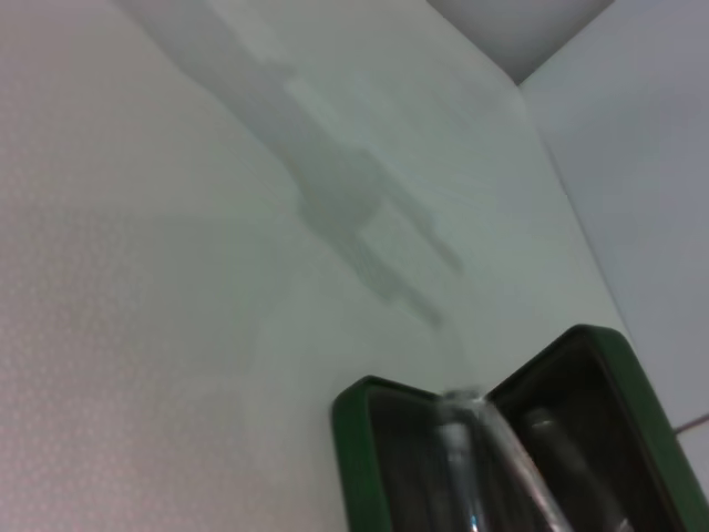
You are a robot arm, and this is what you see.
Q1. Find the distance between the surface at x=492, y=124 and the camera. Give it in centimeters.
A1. Somewhere near 54.4cm.

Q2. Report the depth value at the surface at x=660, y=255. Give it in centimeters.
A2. Estimated at 49.6cm.

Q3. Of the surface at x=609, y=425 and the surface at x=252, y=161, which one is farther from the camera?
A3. The surface at x=252, y=161 lies farther out.

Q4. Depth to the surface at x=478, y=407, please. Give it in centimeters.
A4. 25.2cm from the camera.

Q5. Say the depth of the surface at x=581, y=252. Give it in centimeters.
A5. It's roughly 52.3cm from the lens.

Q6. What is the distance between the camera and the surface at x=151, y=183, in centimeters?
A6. The depth is 23.1cm.

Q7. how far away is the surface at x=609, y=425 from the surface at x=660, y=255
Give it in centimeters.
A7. Roughly 32.7cm.

